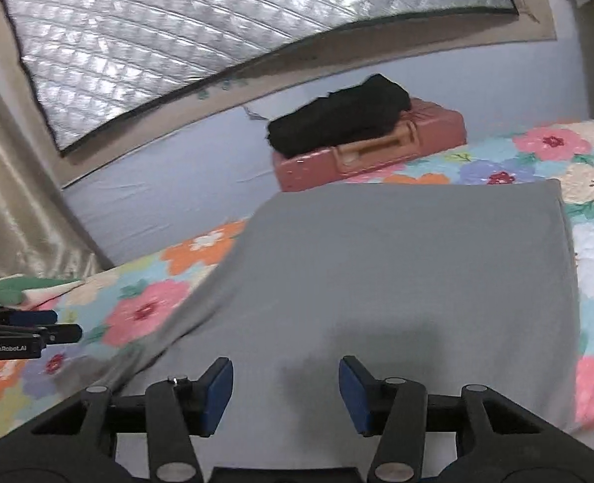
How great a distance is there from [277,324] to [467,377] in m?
0.21

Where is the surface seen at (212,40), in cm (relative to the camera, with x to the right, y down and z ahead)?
(-21.1, -52.5, 82.7)

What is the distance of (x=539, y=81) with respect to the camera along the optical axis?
0.90 metres

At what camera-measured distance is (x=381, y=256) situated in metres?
0.44

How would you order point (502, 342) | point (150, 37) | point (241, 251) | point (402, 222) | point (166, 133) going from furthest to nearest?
point (166, 133) > point (150, 37) > point (241, 251) > point (402, 222) > point (502, 342)

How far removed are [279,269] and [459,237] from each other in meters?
0.24

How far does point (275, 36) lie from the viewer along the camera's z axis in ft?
2.63

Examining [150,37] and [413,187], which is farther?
[150,37]

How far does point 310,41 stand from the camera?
0.80m

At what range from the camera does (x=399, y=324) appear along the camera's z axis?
0.34 m

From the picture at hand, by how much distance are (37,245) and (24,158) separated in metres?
0.27

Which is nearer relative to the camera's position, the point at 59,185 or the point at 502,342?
the point at 502,342

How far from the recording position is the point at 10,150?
0.81 meters

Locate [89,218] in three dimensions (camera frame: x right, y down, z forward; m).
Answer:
(-0.666, -0.091, 1.044)

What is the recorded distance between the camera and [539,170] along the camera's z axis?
49.3 centimetres

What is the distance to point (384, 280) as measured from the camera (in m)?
0.40

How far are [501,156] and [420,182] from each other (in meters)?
0.17

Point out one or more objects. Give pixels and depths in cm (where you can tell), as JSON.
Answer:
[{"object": "grey garment", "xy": [385, 276], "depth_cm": 40.7}, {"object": "window cover", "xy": [237, 12]}, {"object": "pink suitcase", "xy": [426, 136], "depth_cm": 70.0}]
